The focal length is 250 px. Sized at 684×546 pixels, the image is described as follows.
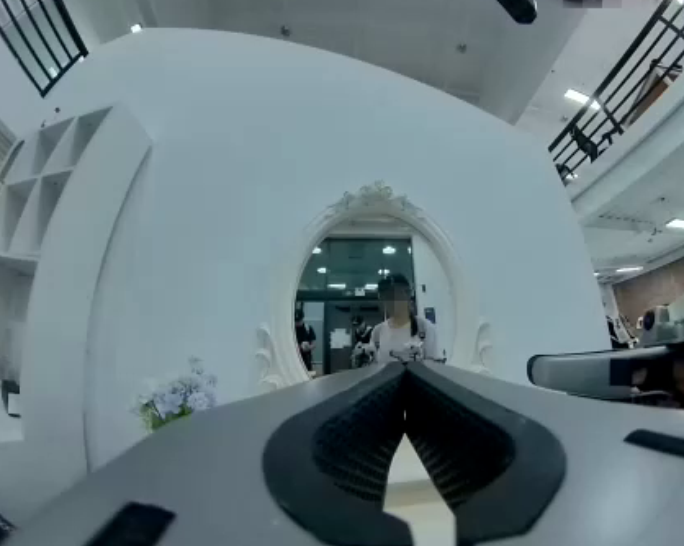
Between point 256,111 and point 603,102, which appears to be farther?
point 603,102

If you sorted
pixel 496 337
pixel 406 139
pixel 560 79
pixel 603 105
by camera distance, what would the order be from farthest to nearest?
pixel 560 79, pixel 603 105, pixel 406 139, pixel 496 337

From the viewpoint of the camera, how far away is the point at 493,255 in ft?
2.242

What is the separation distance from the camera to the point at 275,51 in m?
1.106

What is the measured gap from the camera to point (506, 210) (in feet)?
2.413

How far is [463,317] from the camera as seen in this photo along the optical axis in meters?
0.616

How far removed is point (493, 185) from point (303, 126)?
2.557 feet

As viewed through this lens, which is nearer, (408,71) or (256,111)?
(256,111)

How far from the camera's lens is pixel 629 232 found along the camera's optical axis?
2.159m

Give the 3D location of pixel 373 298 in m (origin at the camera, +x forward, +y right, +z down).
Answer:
(0.710, 0.090, 0.074)

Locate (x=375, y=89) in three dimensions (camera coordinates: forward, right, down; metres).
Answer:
(0.958, 0.121, -0.855)

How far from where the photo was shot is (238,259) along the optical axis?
0.733 meters

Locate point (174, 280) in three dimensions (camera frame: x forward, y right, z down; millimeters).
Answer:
(724, -513, 33)

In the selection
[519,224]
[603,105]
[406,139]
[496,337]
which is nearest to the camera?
[496,337]

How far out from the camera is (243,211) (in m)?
0.780

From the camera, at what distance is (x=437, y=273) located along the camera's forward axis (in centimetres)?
69.4

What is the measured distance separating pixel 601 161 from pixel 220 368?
337.1cm

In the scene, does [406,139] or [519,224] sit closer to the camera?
[519,224]

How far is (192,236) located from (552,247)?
1.245m

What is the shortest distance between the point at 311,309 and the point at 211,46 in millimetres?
1766

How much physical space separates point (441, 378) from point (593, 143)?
12.245ft

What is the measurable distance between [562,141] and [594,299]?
10.050 feet

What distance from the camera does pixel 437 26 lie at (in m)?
2.450
